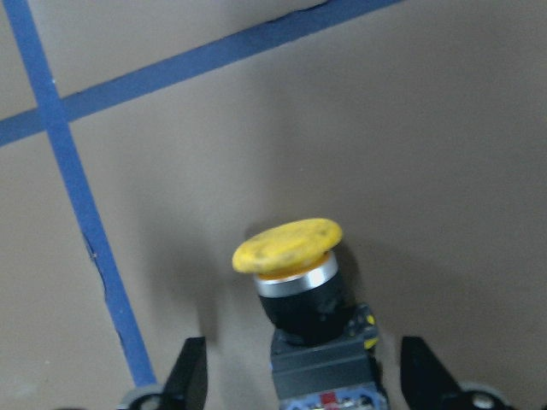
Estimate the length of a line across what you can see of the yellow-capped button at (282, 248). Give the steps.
True size ~ 3.8 cm
Endpoints: (232, 261), (342, 234)
Size in pixels = sqrt((342 - 232)**2 + (261 - 234)**2) = 113 px
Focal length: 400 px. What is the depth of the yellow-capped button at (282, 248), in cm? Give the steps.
Distance = focal length * true size / size in pixels = 400 * 3.8 / 113 = 13.5 cm
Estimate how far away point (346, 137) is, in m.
0.149
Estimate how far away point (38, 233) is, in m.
0.167
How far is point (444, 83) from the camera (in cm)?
14.3
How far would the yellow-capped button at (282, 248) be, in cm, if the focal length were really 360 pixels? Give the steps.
Distance = focal length * true size / size in pixels = 360 * 3.8 / 113 = 12.1 cm
